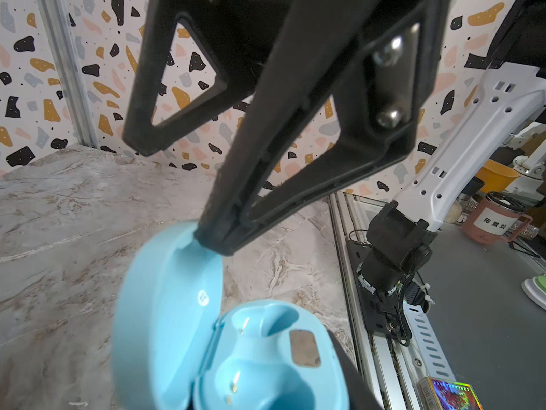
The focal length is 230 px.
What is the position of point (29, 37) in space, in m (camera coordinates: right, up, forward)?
(-0.521, 0.336, 0.500)

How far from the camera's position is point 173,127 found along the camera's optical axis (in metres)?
0.123

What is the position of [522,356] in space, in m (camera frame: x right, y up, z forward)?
(0.408, -0.230, 0.367)

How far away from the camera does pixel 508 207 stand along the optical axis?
573 millimetres

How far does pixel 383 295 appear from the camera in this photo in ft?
1.304

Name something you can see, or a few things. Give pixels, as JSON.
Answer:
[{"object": "open blue case", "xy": [166, 319]}]

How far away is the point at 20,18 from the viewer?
1.571ft

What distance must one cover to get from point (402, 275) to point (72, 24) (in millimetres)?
867

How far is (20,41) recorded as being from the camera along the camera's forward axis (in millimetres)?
486

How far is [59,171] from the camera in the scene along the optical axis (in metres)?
0.512

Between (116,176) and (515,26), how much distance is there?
2.340 feet

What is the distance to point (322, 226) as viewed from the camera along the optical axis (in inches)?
21.38

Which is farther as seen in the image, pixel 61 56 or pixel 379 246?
pixel 61 56

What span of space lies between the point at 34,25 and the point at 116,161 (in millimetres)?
292

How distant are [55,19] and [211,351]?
0.782m

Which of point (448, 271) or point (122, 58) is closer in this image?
point (448, 271)

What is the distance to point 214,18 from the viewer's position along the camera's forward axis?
0.115m

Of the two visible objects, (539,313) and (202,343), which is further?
(539,313)
